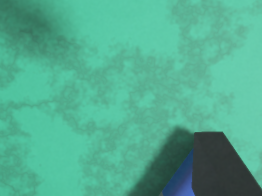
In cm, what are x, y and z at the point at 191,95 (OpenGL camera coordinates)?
(2.8, 0.1, -19.2)

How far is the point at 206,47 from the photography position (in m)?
0.185

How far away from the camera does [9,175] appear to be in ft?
0.659

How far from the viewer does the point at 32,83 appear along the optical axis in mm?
187

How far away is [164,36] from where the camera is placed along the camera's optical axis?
0.183m

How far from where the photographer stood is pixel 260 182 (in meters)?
0.206

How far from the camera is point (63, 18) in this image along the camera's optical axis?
0.179m

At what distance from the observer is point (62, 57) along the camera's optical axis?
184mm

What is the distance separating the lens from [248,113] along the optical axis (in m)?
0.196

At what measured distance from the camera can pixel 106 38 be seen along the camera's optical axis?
0.182 metres
